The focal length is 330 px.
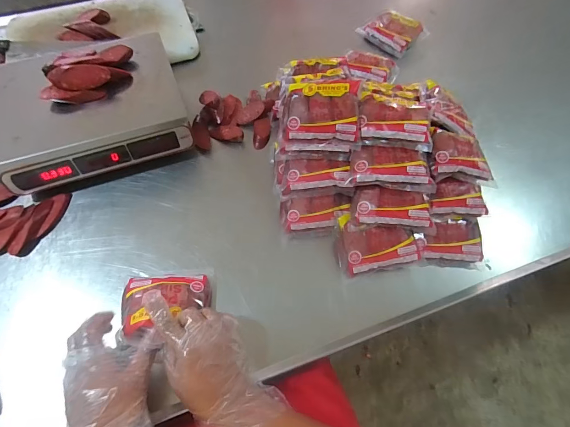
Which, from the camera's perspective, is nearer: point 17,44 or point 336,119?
point 336,119

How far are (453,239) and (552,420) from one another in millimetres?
1185

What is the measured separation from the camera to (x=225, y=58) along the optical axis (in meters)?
0.852

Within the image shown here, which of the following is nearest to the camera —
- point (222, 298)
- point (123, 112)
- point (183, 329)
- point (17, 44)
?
point (183, 329)

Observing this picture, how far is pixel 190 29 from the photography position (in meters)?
0.844

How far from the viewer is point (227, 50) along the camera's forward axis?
0.862m

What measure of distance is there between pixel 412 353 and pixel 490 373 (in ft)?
0.975

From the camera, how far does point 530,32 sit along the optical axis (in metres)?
1.022

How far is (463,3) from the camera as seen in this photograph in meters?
0.974

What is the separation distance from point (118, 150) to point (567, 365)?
1.734 metres

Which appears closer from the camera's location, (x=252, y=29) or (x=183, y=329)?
(x=183, y=329)

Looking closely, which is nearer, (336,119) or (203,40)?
(336,119)

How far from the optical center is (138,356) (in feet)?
1.443

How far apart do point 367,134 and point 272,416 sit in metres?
0.453

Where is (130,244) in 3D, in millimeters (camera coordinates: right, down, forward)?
(-285, 57, 597)

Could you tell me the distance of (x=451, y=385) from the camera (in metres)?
1.253

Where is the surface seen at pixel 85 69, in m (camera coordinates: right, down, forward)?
(-0.360, -0.258, 0.581)

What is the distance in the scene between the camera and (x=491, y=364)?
1.288 metres

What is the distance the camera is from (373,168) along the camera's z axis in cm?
55.9

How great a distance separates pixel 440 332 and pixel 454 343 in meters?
0.065

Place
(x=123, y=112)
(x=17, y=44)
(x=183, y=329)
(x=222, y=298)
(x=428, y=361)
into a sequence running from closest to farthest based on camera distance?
(x=183, y=329) → (x=222, y=298) → (x=123, y=112) → (x=17, y=44) → (x=428, y=361)

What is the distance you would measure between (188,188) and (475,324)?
49.65 inches

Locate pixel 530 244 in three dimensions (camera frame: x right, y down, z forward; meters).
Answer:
(0.495, 0.063, 0.686)
